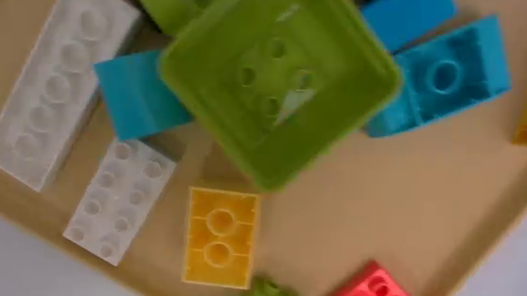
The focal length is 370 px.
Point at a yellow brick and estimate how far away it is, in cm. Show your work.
Location: (219, 236)
Edge pixels: (214, 285), (225, 190)
Apparent span = sqrt((225 - 214)^2 + (285 - 190)^2) = 96 px
Physical span ≈ 4.7 cm
Distance = focal length * physical span / apparent span = 370 * 4.7 / 96 = 18.1 cm
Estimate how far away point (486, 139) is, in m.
0.178
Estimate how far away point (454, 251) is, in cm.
19.5
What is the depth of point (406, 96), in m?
0.153
